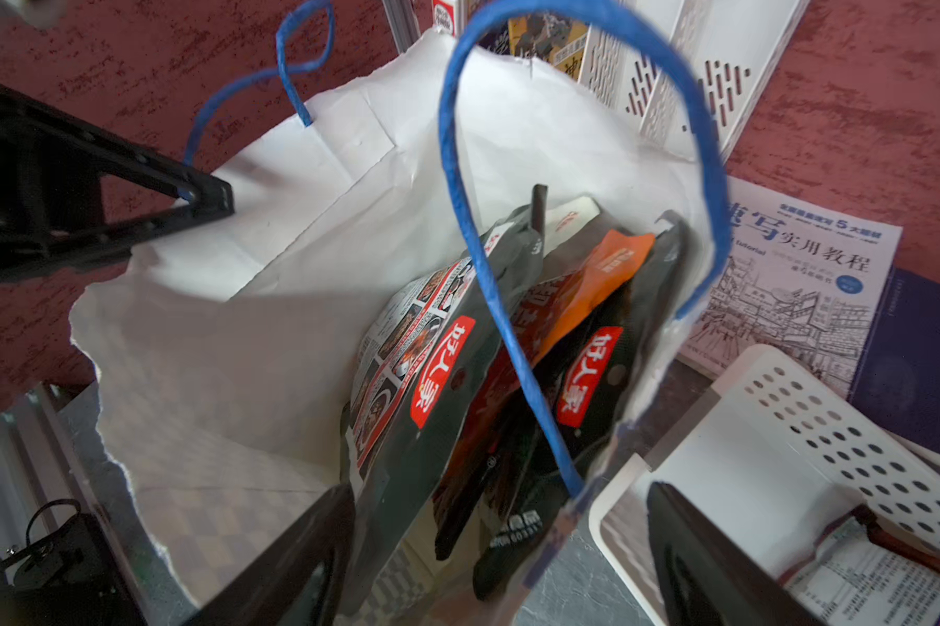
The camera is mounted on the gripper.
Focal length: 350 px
From which side should air be blown at the bag at [217, 492] to move it toward the photo's middle, left or right? Left.
If the robot grabbed at the view's centre and missed the bag at [217, 492], which way should the next attempt move, left or right? Left.
